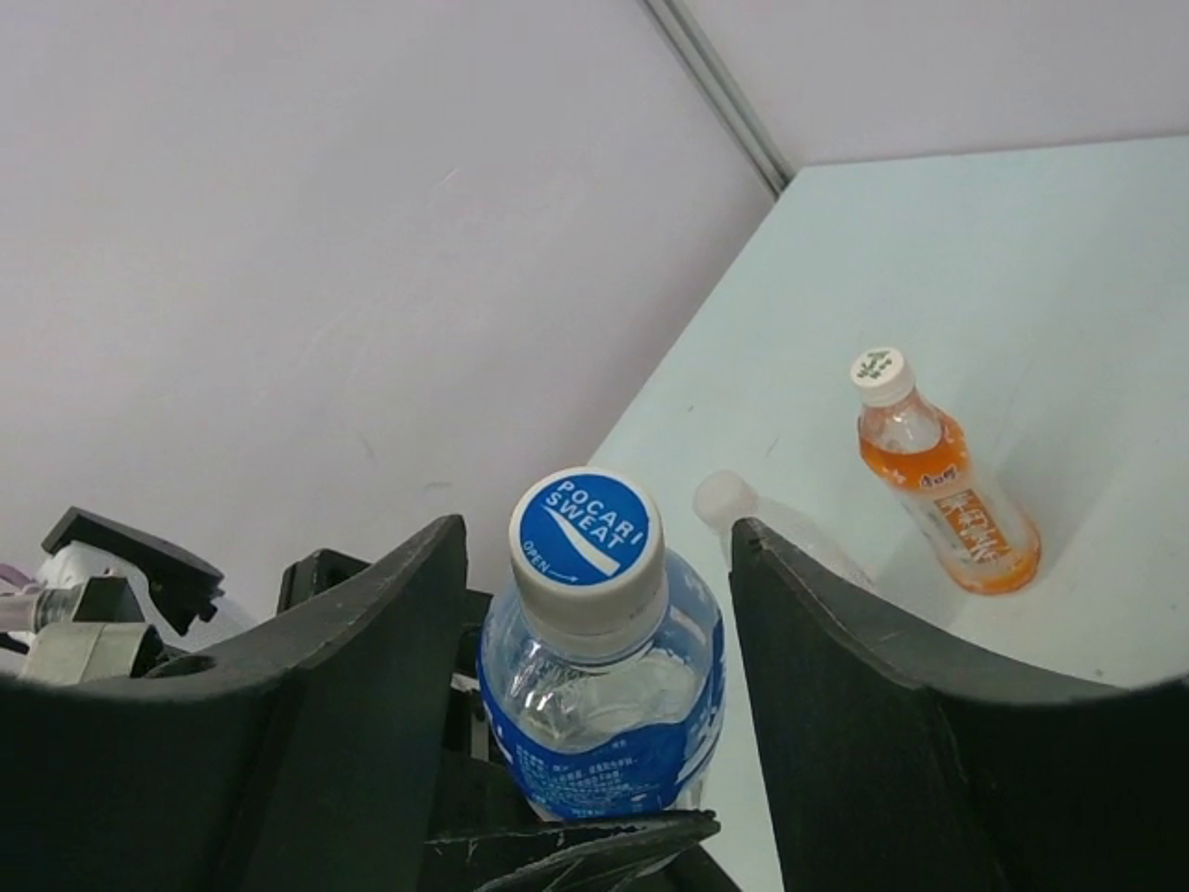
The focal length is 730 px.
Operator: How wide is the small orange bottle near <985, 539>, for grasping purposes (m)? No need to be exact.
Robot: 0.05
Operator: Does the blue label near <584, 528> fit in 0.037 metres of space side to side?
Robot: yes
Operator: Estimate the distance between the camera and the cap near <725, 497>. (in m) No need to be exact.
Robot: 0.39
